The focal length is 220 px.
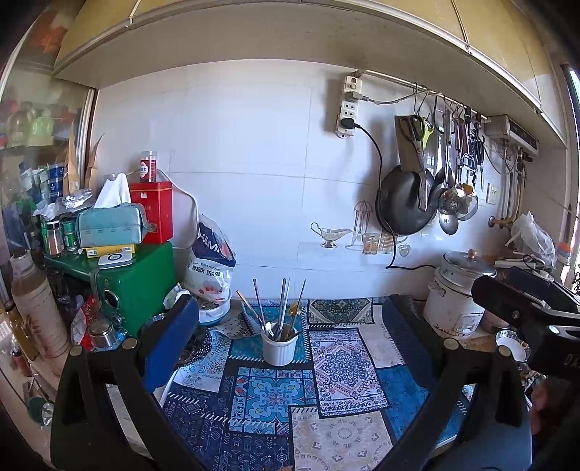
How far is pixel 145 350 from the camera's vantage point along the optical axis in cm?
6.7

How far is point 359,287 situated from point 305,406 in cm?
46.6

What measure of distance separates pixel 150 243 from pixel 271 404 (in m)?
0.568

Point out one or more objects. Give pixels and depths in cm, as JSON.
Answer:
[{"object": "white bag", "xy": [212, 268], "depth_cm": 60.0}, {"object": "white ribbed cup", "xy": [278, 349], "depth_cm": 48.7}, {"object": "patchwork blue cloth", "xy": [326, 399], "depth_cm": 41.0}]

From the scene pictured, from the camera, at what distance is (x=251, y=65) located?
544 millimetres

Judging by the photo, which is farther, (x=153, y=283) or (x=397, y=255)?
(x=397, y=255)

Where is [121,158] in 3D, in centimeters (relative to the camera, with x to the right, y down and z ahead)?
(-61.1, -27.3, 60.2)

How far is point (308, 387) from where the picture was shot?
1.453 ft

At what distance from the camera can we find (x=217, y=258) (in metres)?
0.595

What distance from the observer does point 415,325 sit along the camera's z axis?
8.2 cm

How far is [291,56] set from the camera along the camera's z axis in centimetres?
51.5

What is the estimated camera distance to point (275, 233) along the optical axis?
694 millimetres

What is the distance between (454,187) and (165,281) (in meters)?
0.952

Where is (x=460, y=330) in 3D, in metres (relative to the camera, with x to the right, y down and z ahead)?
(0.566, 0.323, 0.531)

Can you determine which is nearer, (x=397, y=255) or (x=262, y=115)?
(x=262, y=115)

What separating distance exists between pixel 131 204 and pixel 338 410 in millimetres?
724

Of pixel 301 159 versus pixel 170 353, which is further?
pixel 301 159

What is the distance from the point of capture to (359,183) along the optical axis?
656 mm
